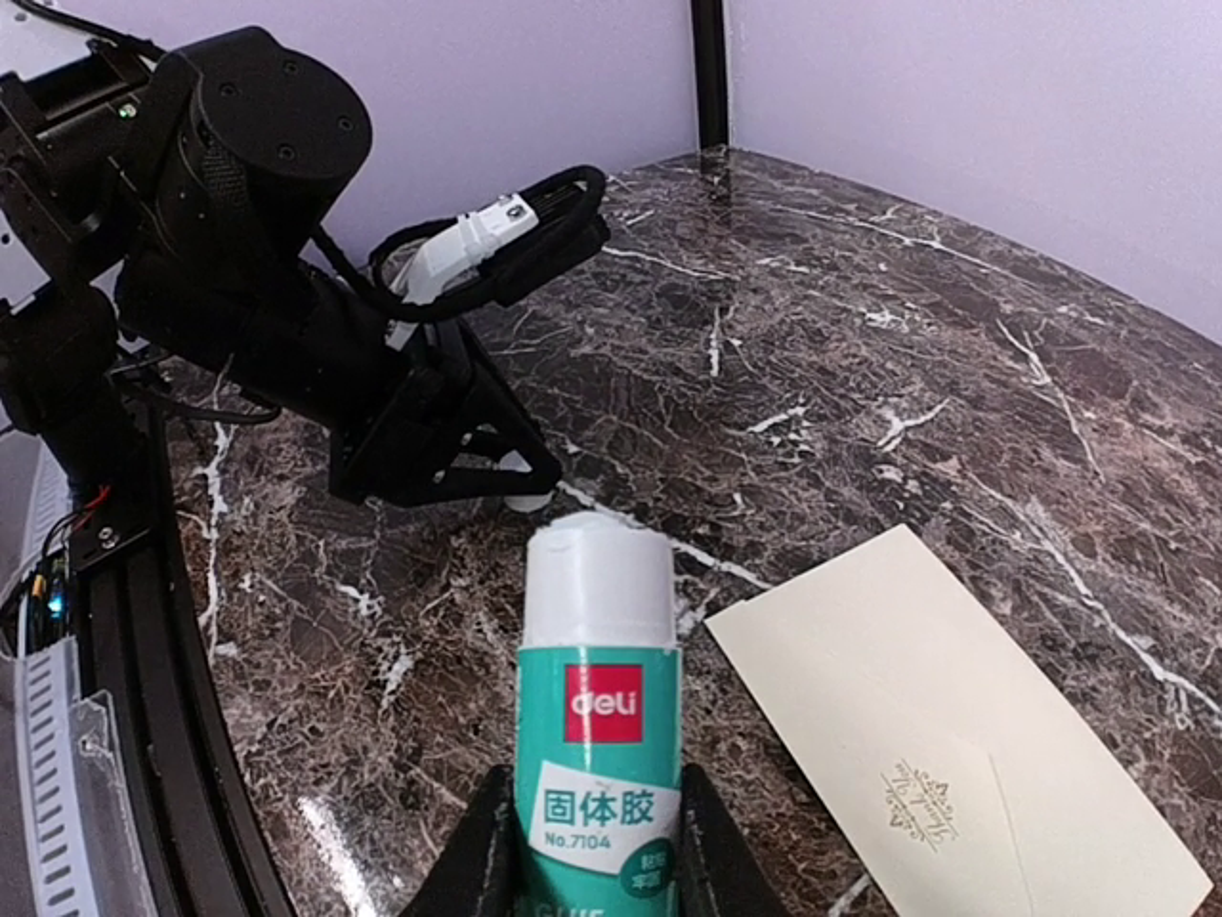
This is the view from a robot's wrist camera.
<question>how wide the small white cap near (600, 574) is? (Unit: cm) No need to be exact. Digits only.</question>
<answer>2</answer>
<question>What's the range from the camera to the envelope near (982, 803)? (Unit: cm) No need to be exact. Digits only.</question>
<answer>18</answer>
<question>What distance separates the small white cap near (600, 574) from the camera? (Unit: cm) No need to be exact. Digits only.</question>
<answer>8</answer>
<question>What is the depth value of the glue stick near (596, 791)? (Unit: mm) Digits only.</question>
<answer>74</answer>
